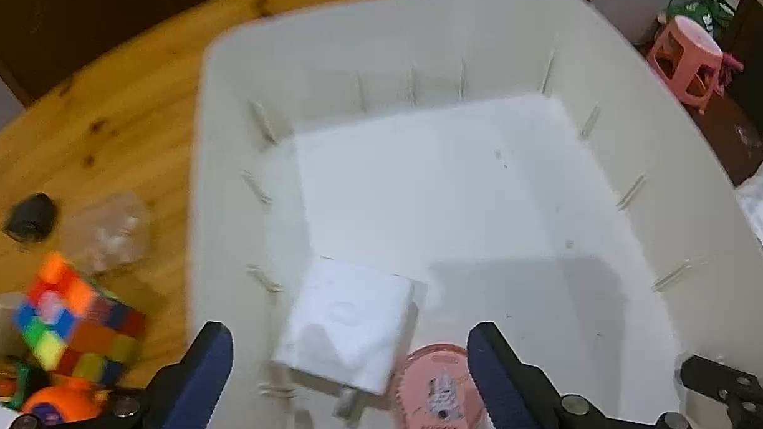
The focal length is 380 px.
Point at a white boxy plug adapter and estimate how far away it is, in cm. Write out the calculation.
Pixel: (352, 329)
Edge pixels: (328, 379), (365, 266)
Size in pixels = sqrt((365 - 328)^2 + (379 - 266)^2) = 119 px
True size ≈ 5.5 cm
Distance from the camera = focal length * true size / size in pixels = 380 * 5.5 / 119 = 17.6 cm
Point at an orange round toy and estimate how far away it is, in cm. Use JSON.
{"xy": [53, 404], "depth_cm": 16.0}
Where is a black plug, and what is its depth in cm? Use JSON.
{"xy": [28, 217], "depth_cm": 24.8}
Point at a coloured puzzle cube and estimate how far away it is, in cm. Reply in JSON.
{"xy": [78, 317], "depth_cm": 16.4}
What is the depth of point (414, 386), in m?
0.164
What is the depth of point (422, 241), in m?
0.219
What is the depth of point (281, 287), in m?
0.214
